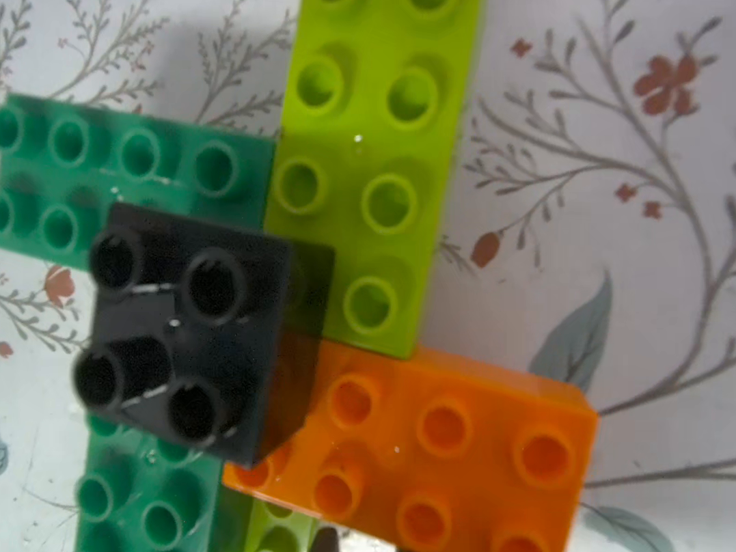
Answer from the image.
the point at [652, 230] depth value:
11 cm
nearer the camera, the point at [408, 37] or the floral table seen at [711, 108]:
The point at [408, 37]
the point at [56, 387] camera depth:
15 cm
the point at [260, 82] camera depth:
13 cm
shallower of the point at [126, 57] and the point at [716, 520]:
The point at [716, 520]
